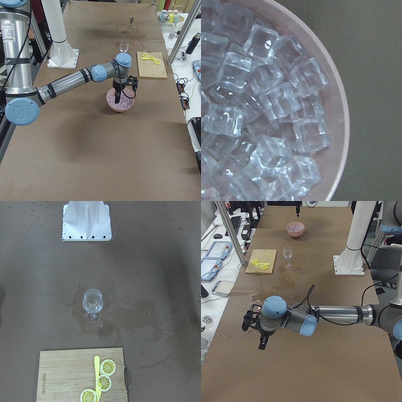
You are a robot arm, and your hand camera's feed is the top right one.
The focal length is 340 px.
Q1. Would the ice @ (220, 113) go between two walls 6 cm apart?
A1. Yep.

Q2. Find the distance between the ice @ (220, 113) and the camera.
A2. 28.0 cm.

